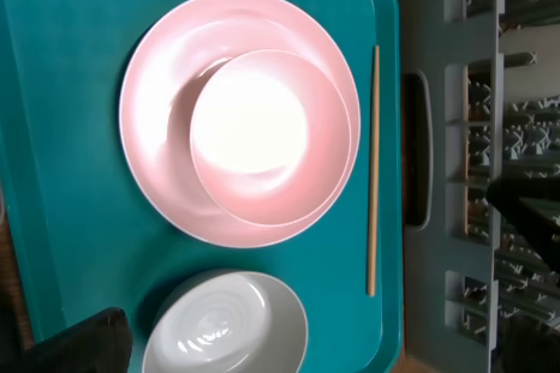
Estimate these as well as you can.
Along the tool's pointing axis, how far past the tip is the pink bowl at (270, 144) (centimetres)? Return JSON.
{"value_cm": 22.6}
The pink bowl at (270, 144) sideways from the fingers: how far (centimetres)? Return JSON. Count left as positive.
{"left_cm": 3.8}
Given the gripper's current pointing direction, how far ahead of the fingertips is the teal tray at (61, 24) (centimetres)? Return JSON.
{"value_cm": 18.8}
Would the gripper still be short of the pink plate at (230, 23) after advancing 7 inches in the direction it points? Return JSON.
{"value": true}
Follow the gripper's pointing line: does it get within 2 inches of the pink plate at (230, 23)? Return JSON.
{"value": false}
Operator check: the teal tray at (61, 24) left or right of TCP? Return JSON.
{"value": "left"}
